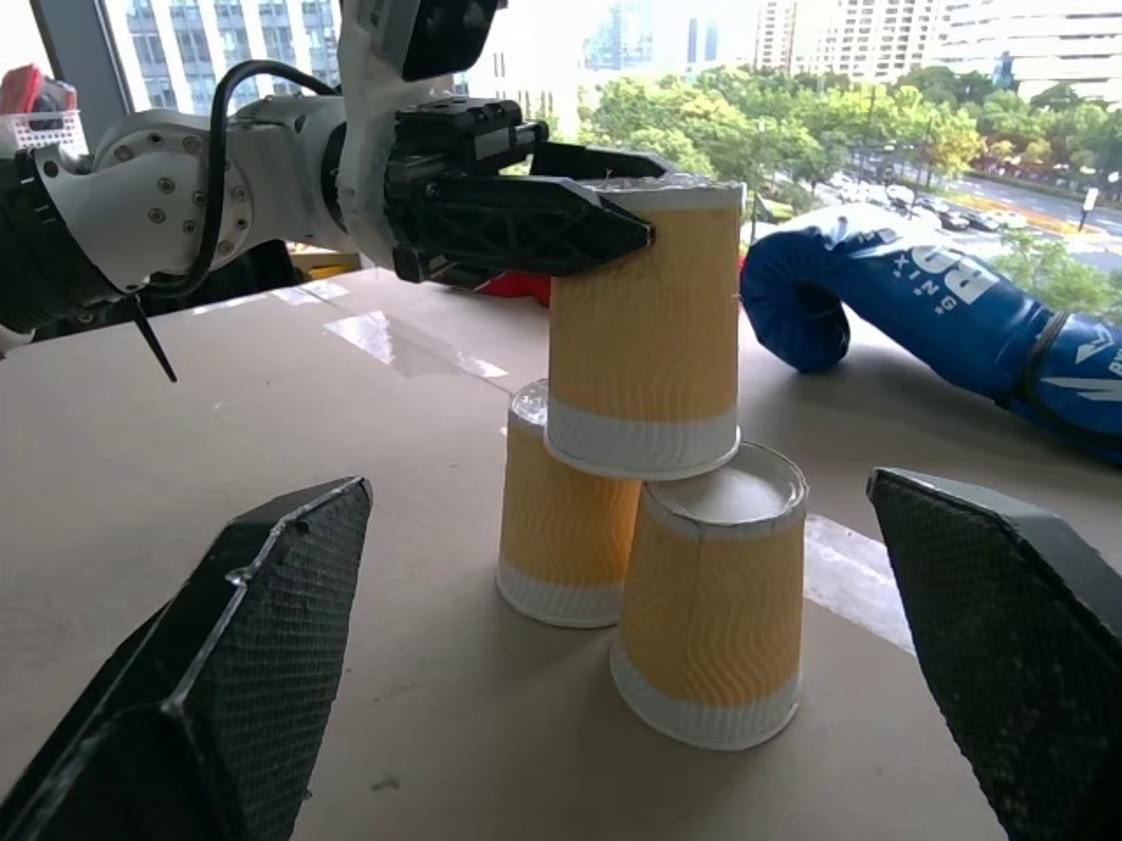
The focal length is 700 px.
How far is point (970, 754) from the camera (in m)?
0.078
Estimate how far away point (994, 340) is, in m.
0.401
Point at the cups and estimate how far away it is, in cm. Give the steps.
Pixel: (710, 594)
Endpoints: (702, 746), (713, 471)
Span in the image = √((713 − 702)² + (746 − 471)²) = 275 px
True span ≈ 8.8 cm
Depth = focal length × true span / span in the image = 700 × 8.8 / 275 = 22.4 cm
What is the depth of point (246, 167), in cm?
27.6
